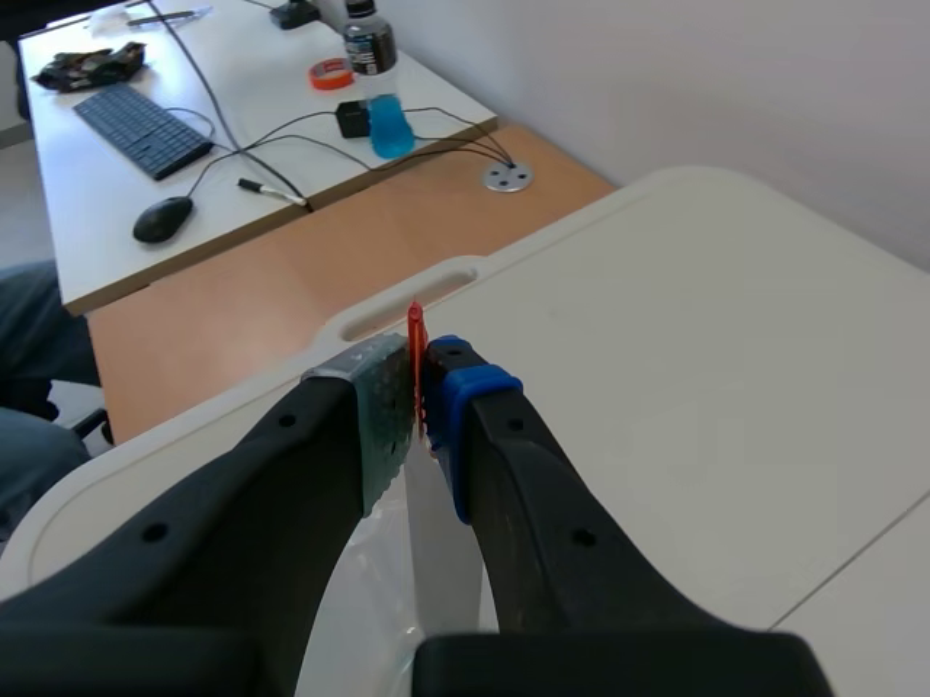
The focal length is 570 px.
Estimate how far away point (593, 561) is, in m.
0.062
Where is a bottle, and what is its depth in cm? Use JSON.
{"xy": [369, 35], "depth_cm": 74.9}
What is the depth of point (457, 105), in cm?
96.8
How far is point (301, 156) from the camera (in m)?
0.917
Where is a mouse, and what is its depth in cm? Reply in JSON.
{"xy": [163, 218], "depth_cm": 81.6}
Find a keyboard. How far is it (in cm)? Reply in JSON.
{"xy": [160, 144], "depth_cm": 97.3}
